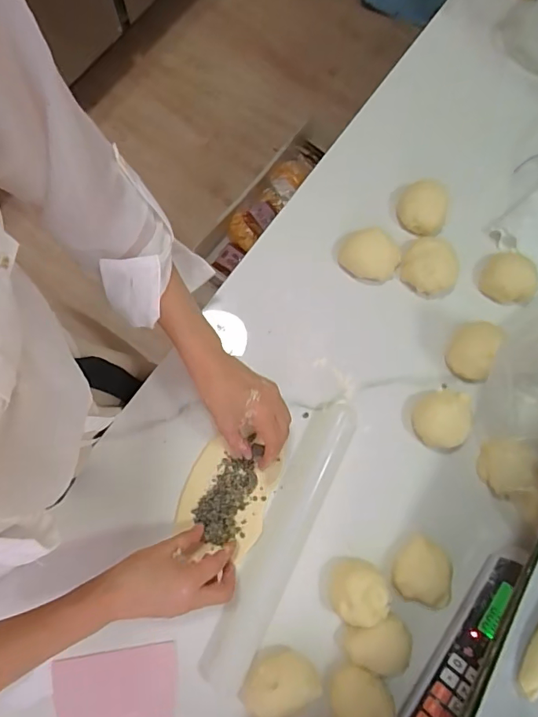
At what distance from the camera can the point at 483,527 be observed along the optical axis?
1.765 feet

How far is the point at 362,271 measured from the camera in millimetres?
588

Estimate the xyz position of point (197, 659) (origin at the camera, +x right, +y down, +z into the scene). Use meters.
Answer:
(-0.076, 0.319, 0.490)

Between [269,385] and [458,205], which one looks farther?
[458,205]

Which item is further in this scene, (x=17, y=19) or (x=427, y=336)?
(x=427, y=336)

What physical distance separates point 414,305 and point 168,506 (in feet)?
1.27

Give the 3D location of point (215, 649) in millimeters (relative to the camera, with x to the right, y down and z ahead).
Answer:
(-57, 309, 492)

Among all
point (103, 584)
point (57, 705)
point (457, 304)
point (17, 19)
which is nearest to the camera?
point (17, 19)

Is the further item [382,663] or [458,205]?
[458,205]

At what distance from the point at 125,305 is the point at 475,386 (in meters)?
0.42

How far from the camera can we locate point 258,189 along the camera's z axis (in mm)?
1438

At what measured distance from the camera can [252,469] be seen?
0.53 meters

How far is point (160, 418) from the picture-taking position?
54.9cm

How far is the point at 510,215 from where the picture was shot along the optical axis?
0.62 meters

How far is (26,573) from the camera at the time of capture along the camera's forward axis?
1.594ft

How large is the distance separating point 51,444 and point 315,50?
1730mm

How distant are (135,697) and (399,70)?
0.85 metres

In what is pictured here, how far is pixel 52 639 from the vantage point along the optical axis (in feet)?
1.27

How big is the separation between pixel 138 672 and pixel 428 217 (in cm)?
62.1

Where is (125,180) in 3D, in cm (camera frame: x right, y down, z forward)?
(-11.4, -14.1, 36.5)

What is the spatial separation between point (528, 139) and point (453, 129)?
0.11 m

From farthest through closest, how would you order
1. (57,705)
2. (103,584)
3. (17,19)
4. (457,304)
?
(457,304), (57,705), (103,584), (17,19)

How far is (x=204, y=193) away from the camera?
5.272 ft
